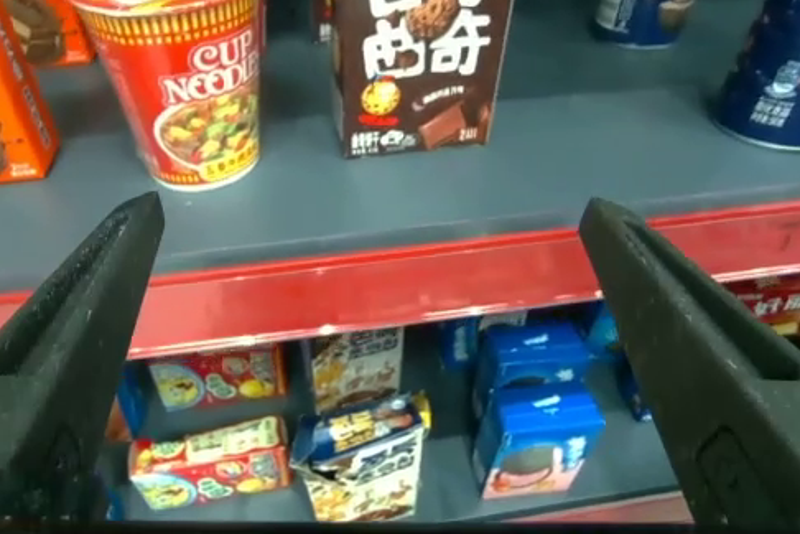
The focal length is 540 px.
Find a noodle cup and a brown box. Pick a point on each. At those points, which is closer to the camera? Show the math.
Noodle cup: pixel (191, 65), depth ≈ 24.0 cm
Brown box: pixel (420, 40), depth ≈ 28.2 cm
Depths: 24.0 < 28.2
Closer to the camera: noodle cup
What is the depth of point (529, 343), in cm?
56.6
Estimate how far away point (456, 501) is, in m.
0.585
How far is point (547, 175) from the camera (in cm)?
30.3
